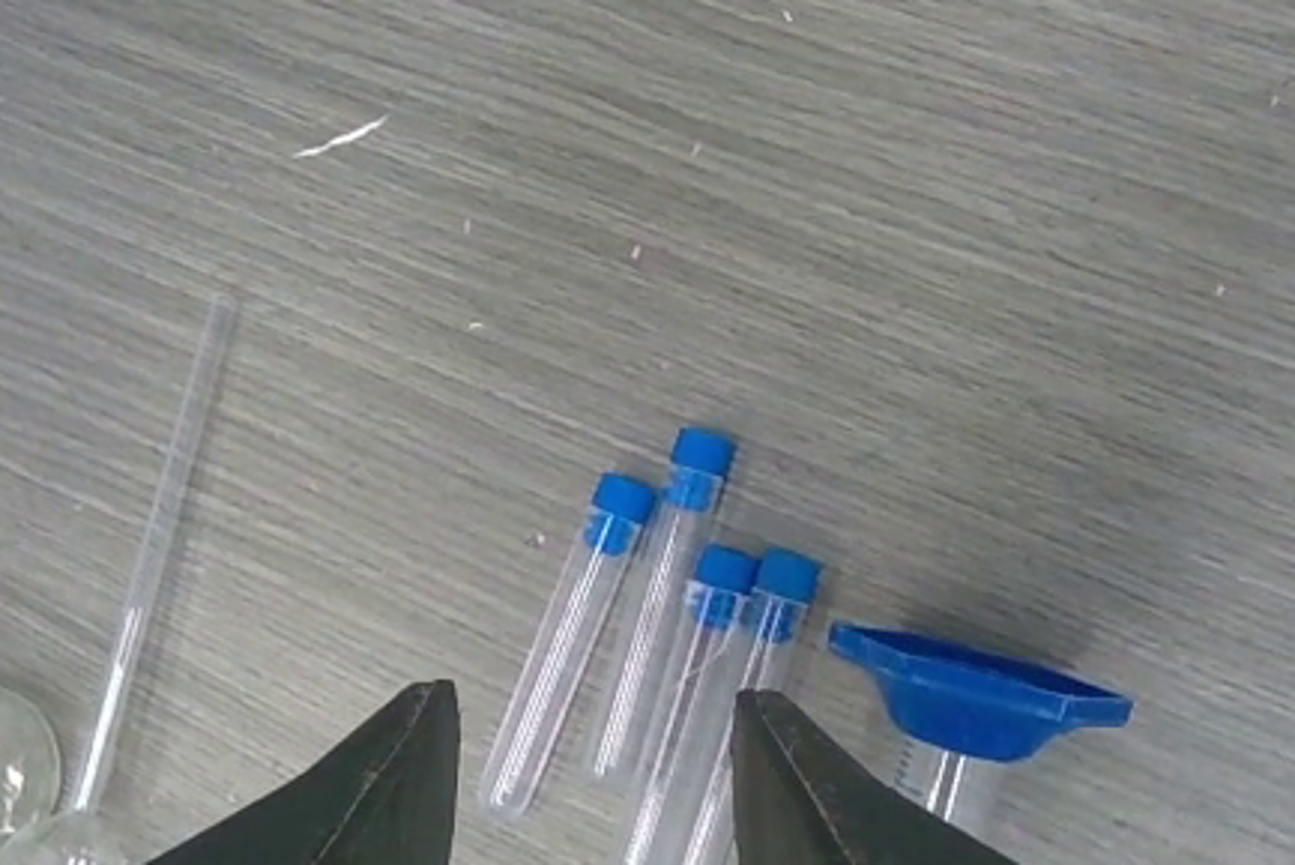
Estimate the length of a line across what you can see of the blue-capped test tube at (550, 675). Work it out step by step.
Physical span ≈ 8.6 cm
Edge pixels: (493, 815), (633, 477)
Span in pixels = √((633 - 493)² + (815 - 477)²) = 366 px
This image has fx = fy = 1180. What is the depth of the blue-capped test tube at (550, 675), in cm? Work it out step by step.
Distance from the camera = focal length · physical span / span in pixels = 1180 · 8.6 / 366 = 27.7 cm
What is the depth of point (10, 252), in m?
0.318
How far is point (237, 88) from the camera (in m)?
0.302
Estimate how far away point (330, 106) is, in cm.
29.5
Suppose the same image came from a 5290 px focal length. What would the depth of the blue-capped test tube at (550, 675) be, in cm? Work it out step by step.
Distance from the camera = focal length · physical span / span in pixels = 5290 · 8.6 / 366 = 124.3 cm
